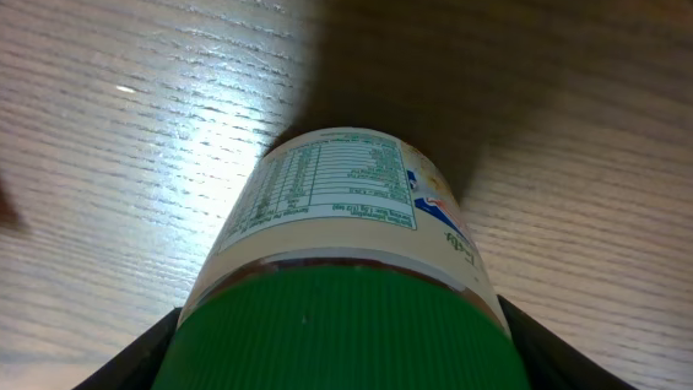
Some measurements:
Point (570, 260) is it farther from camera than point (93, 63)?
A) No B) Yes
Answer: B) Yes
What's the distance to point (167, 330) from the camera position?
A) 5.3 centimetres B) 7.4 centimetres C) 3.7 centimetres D) 10.3 centimetres
Answer: B) 7.4 centimetres
Point (599, 77) or point (626, 339), which one's closer?
A) point (599, 77) B) point (626, 339)
Answer: A) point (599, 77)
Camera-to-point (193, 153) range?
A) 7.1 centimetres B) 12.0 centimetres
Answer: B) 12.0 centimetres
how far away is point (585, 164) from the camera in this shot
A) 45.9 centimetres B) 23.3 centimetres C) 11.8 centimetres D) 6.0 centimetres
Answer: C) 11.8 centimetres
Compute the norm of the vector from point (585, 164) to point (193, 153).
A) 5.9 centimetres B) 3.0 centimetres C) 11.7 centimetres
Answer: C) 11.7 centimetres
